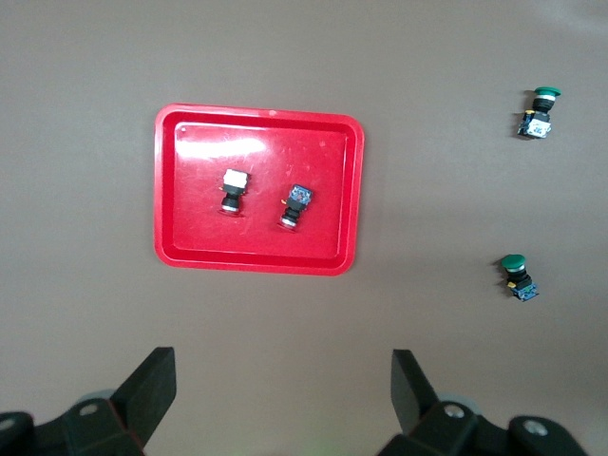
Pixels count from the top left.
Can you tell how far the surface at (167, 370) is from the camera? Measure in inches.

Roughly 5.8 in.

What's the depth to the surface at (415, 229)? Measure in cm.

Roughly 64.9 cm.

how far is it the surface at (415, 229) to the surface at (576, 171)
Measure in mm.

Roughly 301 mm.

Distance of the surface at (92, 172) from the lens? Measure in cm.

Roughly 61.2 cm.

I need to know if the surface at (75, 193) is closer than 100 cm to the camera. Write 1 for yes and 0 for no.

1

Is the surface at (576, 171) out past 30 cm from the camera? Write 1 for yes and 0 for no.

1

